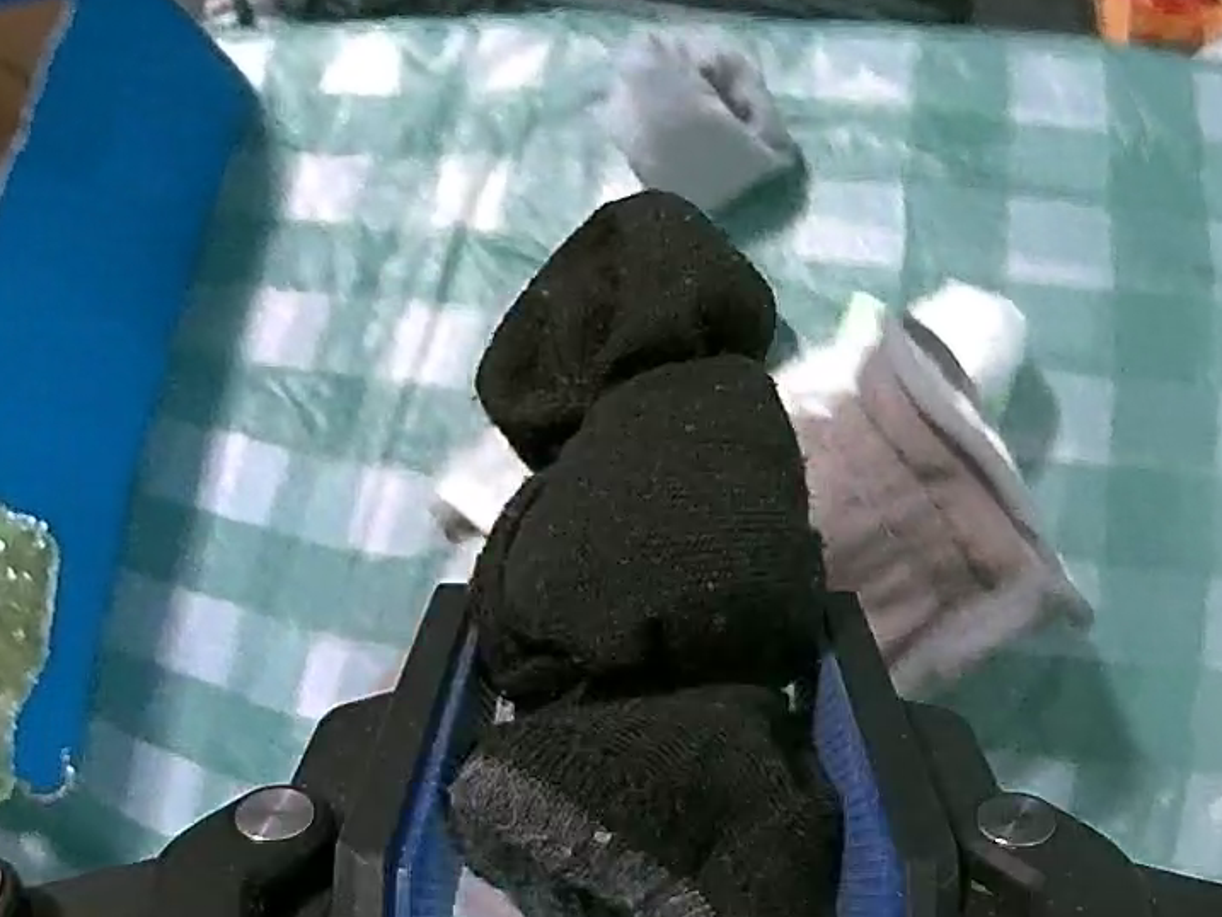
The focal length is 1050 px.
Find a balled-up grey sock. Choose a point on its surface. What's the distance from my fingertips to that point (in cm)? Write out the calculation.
Where the fingertips would meet: pixel (652, 649), depth ≈ 12.9 cm
Balled-up grey sock: pixel (699, 128), depth ≈ 32.5 cm
Ahead = object depth - fingertip depth = 32.5 - 12.9 = 19.6 cm
Right of the fingertips ≈ 1.6 cm
Down from the fingertips ≈ -10.9 cm
Total distance = sqrt(ahead^2 + right^2 + down^2) = sqrt(19.6^2 + 1.6^2 + (-10.9)^2) = 22.5 cm
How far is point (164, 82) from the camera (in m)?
0.372
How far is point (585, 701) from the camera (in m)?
0.099
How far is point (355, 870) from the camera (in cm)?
7.3
